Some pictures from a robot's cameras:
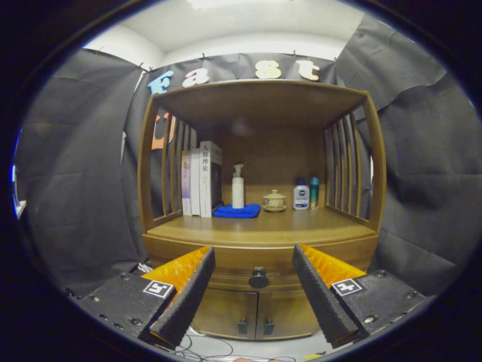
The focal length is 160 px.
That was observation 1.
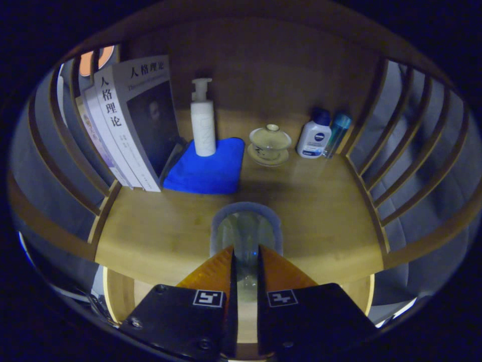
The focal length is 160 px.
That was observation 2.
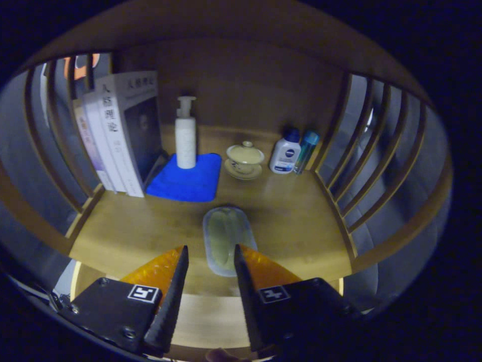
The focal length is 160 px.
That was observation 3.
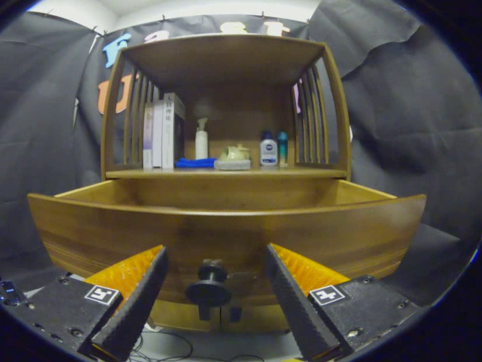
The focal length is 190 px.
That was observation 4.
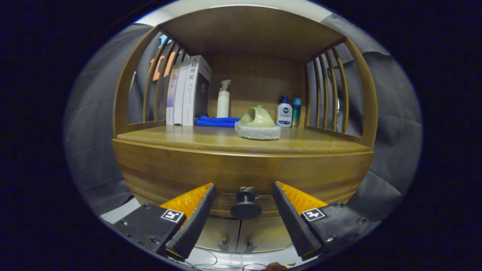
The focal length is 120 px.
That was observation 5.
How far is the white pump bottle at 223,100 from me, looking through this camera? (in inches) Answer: 16.6
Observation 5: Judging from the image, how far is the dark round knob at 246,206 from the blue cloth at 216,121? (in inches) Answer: 11.2
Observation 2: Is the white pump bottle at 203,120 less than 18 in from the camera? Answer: yes
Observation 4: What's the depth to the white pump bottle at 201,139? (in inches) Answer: 25.0
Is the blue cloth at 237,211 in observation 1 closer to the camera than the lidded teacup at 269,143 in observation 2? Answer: no
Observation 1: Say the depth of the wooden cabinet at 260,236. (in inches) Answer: 12.8
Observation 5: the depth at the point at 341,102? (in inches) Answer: 9.7
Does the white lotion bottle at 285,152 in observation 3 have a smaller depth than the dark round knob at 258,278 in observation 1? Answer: no
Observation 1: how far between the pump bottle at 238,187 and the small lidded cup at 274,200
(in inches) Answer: 5.6
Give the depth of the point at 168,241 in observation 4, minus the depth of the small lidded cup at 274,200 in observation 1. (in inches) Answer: -16.2
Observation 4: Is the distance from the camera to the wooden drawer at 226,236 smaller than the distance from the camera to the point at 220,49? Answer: yes
